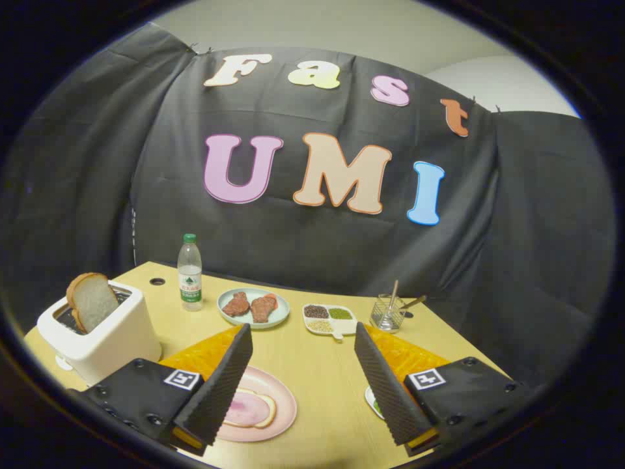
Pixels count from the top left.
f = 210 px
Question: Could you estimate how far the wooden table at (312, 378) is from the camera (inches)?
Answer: 13.0 inches.

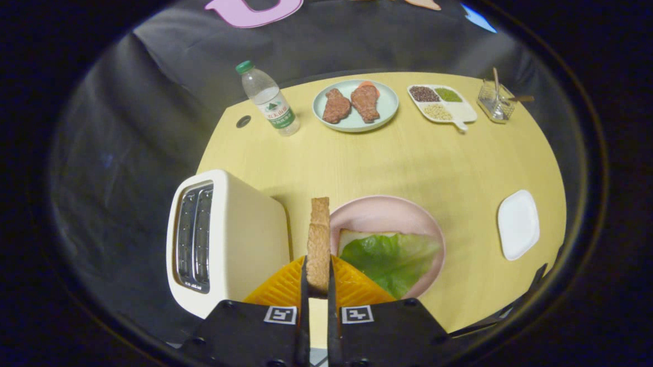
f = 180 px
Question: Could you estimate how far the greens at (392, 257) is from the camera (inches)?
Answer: 8.8 inches.

